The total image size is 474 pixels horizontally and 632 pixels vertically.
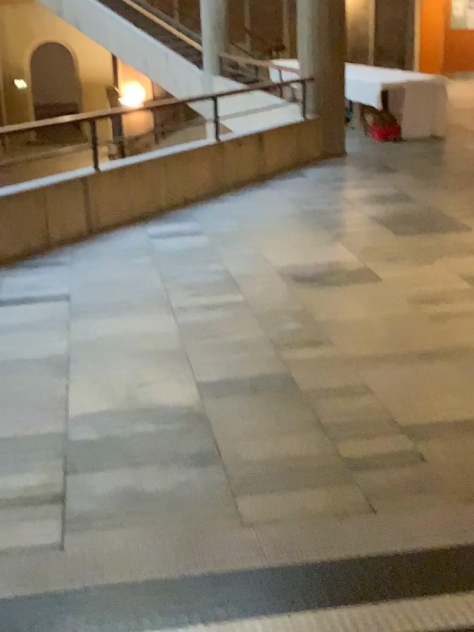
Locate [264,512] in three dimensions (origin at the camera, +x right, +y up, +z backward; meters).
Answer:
(0.09, -0.66, -3.21)

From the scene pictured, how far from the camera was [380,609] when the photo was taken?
262 centimetres

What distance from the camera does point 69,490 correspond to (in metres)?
3.42

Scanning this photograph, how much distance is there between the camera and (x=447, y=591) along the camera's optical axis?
2.69 m

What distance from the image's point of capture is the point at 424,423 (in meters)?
3.86

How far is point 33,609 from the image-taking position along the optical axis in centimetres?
271

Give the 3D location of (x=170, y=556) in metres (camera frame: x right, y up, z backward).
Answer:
(-0.21, -0.75, -2.96)

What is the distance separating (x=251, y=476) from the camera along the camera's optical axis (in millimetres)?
3471

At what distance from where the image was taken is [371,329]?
4.90 metres

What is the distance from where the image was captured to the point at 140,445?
3.76 metres

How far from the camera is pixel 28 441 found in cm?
383
